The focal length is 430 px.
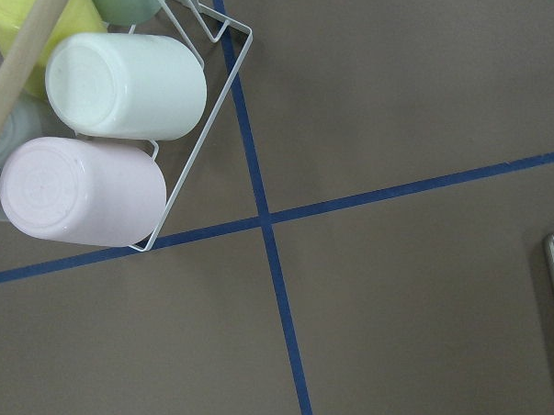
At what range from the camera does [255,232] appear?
398 millimetres

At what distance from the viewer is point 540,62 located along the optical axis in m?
0.40

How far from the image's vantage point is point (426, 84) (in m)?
0.40

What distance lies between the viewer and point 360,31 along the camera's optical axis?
0.41m

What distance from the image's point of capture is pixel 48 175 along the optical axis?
9.37 inches

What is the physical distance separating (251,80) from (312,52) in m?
0.06

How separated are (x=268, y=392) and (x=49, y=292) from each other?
0.730 ft

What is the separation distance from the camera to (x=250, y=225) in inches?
15.68

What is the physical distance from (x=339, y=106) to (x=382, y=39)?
0.251 ft

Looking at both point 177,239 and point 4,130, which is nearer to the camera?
point 4,130

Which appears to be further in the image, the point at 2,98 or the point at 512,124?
the point at 512,124

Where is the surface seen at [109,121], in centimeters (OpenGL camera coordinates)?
(-9.7, 5.0, -25.0)

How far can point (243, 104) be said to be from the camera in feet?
1.33

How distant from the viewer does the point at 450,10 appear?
40.7 cm

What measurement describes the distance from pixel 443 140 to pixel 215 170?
216mm

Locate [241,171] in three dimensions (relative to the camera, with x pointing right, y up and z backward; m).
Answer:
(-0.033, 0.034, -0.401)

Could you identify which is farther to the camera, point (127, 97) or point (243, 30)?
point (243, 30)

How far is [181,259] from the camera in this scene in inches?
15.62

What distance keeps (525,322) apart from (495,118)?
19.3 centimetres

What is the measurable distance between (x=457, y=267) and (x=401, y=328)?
0.08 m

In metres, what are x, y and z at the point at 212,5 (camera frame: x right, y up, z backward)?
(-0.061, 0.193, -0.410)
